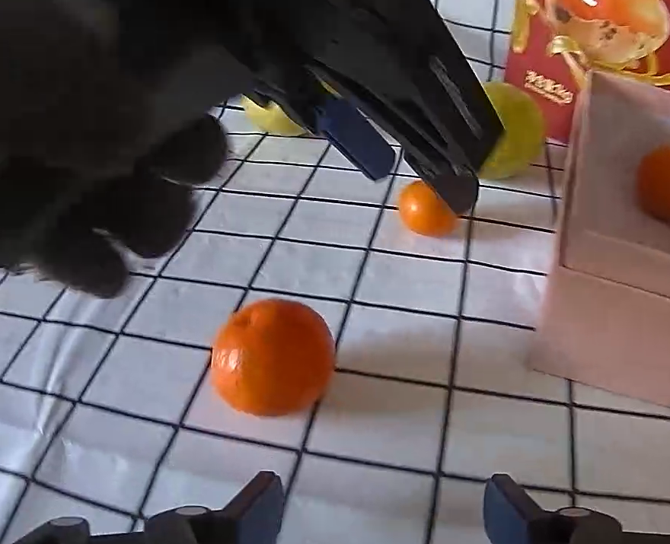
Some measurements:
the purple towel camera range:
no purple towel visible
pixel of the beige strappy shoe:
no beige strappy shoe in view
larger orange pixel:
(x=273, y=358)
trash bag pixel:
not in view
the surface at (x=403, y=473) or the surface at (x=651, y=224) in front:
the surface at (x=403, y=473)
